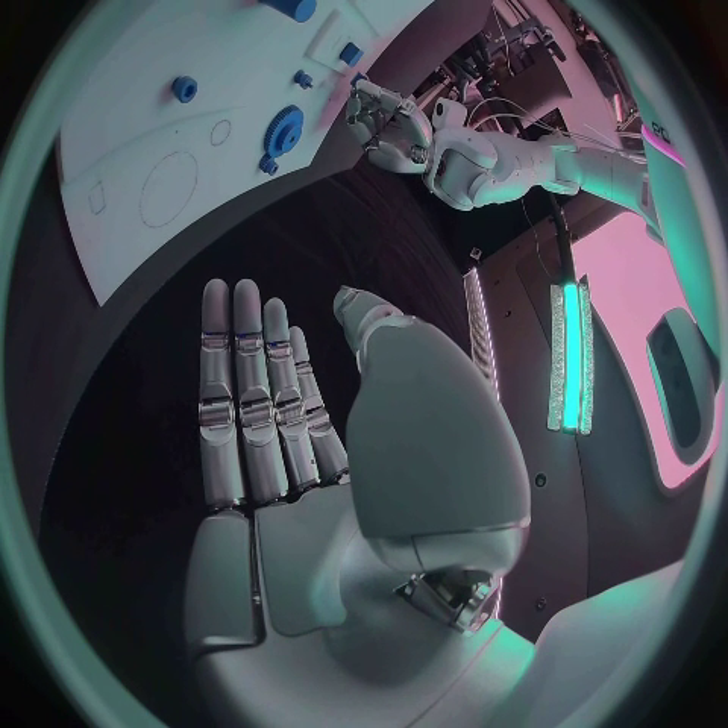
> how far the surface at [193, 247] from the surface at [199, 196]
0.08 meters.
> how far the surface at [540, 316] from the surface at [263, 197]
2.11 meters.
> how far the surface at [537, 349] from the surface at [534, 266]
0.90 meters.
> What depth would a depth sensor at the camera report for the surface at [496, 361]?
1.64 meters.
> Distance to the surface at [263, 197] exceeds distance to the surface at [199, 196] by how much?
0.15 meters.
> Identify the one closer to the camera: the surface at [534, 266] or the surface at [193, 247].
The surface at [193, 247].
